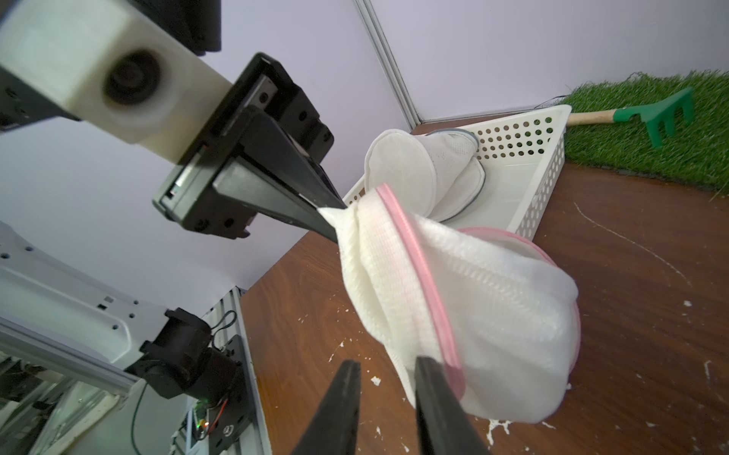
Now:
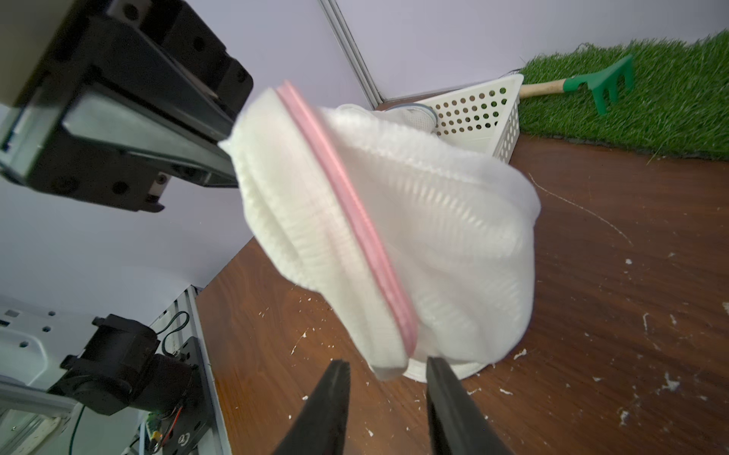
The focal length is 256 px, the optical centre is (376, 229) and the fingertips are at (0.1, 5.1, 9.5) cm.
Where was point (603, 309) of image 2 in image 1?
[657, 351]
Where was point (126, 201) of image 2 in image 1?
[230, 232]
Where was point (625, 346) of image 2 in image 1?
[683, 393]
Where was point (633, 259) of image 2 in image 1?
[693, 302]
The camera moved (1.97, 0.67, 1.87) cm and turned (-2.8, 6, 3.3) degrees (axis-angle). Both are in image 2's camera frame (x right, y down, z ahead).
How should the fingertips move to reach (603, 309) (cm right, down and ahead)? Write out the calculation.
In image 1: (657, 351)
Lens distortion: small
With the camera's turn undone = (657, 351) rotated by (2.8, -6, -3.3) degrees = (605, 311)
Shift in x = 605 − 603 = 2 px, too small to triangulate
Depth by eye ≈ 21.2 cm
Right of the camera ≈ 18.8 cm
Down from the camera ≈ 6.2 cm
From the fingertips = (right, down, depth) − fingertips = (18.8, 6.2, 21.2) − (0.1, 5.1, 9.5) = (18.7, 1.1, 11.7) cm
Would the fingertips close on that exact spot? no
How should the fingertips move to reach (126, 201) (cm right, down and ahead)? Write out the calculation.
In image 1: (230, 232)
Lens distortion: small
With the camera's turn undone = (230, 232) rotated by (2.8, -6, -3.3) degrees = (192, 229)
Shift in x = 192 − 126 = 66 px
Pixels from centre = 192 − 376 = -184 px
Depth = (focal length × move right − pixels from centre × move ahead) ÷ shift = (256 × 1.97 − (-184) × 1.87) ÷ 66 = (504.32 − (-344.08)) ÷ 66 = 848.4 ÷ 66 = 12.9 cm
Right of the camera = (x − centre x) × depth ÷ focal length = (126 − 376) × 12.9 ÷ 256 = -12.6 cm
Down from the camera = (y − centre y) × depth ÷ focal length = (201 − 229) × 12.9 ÷ 256 = -1.4 cm
From the fingertips = (right, down, depth) − fingertips = (-12.6, -1.4, 12.9) − (0.1, 5.1, 9.5) = (-12.7, -6.5, 3.4) cm
Would the fingertips close on that exact spot? no
